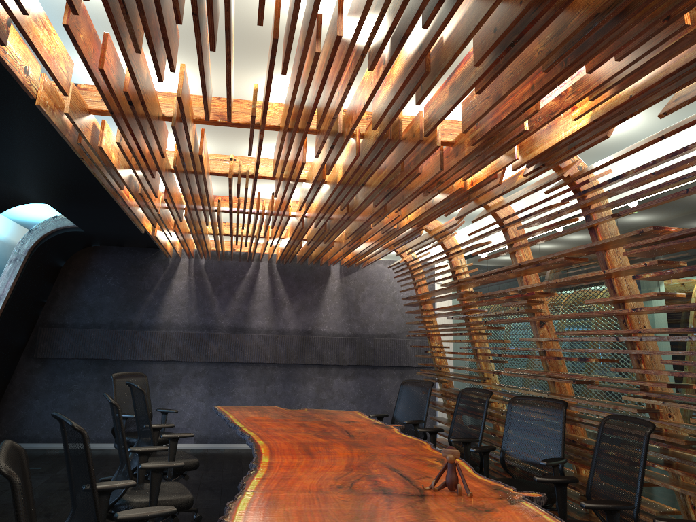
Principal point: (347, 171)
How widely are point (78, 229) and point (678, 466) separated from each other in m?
7.48

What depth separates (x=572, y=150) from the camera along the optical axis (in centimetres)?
397

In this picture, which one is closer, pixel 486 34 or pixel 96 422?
pixel 486 34

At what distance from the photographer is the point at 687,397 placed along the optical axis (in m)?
3.62

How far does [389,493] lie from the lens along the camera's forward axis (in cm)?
334

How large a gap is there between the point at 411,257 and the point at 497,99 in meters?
6.00

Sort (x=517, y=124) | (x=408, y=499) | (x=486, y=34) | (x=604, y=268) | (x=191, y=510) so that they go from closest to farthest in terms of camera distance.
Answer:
1. (x=486, y=34)
2. (x=408, y=499)
3. (x=517, y=124)
4. (x=604, y=268)
5. (x=191, y=510)

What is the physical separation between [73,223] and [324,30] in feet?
19.5

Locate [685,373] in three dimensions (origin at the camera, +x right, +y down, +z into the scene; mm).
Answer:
(2032, 1216, 3590)

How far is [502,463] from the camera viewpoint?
511 cm

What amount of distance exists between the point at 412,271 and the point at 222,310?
3431 millimetres

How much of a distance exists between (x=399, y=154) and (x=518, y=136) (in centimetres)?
94

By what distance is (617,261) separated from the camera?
14.5 ft

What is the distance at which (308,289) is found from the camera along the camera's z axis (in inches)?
402

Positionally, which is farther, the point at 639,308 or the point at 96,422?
the point at 96,422

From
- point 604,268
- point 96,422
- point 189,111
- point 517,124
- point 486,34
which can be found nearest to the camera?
point 486,34

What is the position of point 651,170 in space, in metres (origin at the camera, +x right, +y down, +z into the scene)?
(2.79, -0.01, 5.49)

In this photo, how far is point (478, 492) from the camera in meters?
3.44

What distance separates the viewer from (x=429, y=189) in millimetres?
5212

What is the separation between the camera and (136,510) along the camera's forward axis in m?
2.90

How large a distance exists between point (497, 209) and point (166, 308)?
21.0 ft

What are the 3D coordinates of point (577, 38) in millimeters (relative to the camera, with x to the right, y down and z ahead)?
(1003, -583, 2607)

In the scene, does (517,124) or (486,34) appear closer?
(486,34)
